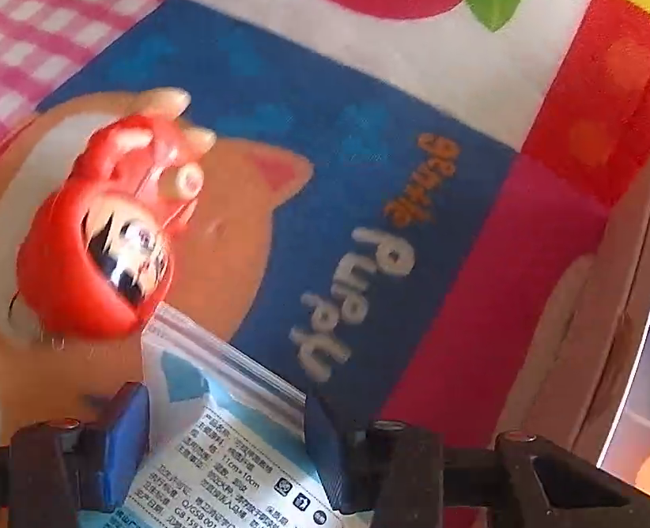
1. What's the depth of the spot at pixel (464, 435) in this frame? Give it in cm. Roughly is fine.
about 20 cm
2. Find the distance between the spot at pixel (478, 57) and the camera. Give it in cm. Roughly is fine.
about 26 cm
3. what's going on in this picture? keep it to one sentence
a robot gripper is over a clear zip bag with a printed label, next to a small red hooded toy figure on a colorful cloth with a cartoon puppy on it.
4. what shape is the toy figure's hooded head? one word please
round
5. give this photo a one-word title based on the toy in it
figurine
6. Does the red round toy at (107, 247) lie beyond 26 cm of the camera? True or false?
false
